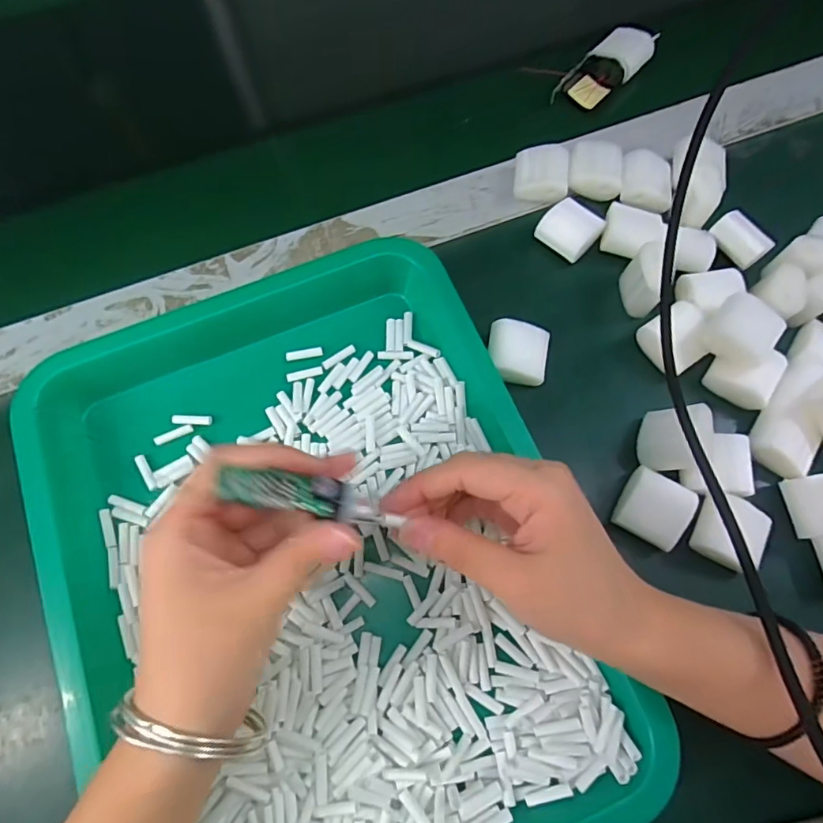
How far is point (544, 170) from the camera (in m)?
0.356
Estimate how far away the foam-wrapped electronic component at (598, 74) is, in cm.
41.1
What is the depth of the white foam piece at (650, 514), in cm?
29.2
